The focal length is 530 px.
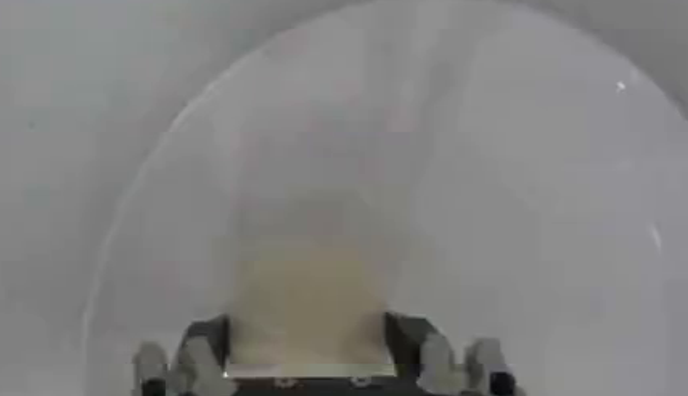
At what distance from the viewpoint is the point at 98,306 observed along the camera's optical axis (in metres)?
0.203

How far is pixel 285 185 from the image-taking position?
227mm

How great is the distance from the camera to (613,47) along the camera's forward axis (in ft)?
0.910

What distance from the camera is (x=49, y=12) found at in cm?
21.0

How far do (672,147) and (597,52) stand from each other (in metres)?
0.060

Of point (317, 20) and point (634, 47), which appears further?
point (634, 47)

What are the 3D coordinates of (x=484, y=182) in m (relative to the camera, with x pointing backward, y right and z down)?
(-0.252, 0.064, -0.007)

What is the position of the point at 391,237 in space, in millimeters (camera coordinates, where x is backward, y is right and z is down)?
(-241, 20, 18)

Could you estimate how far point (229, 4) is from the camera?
0.750 feet

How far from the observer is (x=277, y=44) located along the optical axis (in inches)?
8.69

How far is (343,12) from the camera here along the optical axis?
22.8 centimetres

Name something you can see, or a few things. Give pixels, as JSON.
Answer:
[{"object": "bun", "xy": [306, 303]}]

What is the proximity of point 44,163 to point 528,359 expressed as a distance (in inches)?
9.35

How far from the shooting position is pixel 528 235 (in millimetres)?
258

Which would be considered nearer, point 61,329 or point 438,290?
point 61,329

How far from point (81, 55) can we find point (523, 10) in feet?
0.645

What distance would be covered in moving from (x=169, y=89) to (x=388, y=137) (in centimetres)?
9.8
